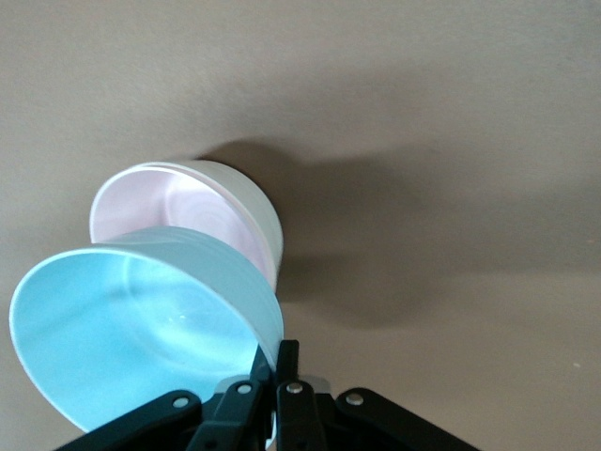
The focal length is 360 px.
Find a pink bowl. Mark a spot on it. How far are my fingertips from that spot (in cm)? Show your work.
Where the fingertips would meet: pixel (278, 359), depth ≈ 16.4 cm
Pink bowl: pixel (178, 210), depth ≈ 24.7 cm
Forward = object depth - fingertip depth = 24.7 - 16.4 = 8.3 cm
Right of the fingertips ≈ -7.3 cm
Down from the fingertips ≈ -7.1 cm
Straight-line distance = √(forward² + right² + down²) = √(8.3² + (-7.3)² + (-7.1)²) = 13.1 cm
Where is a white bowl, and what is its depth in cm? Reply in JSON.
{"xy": [259, 222], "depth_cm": 20.0}
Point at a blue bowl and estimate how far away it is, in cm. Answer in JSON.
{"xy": [140, 333], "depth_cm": 19.1}
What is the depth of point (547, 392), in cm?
24.9
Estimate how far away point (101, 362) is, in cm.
17.7
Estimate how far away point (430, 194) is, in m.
0.214
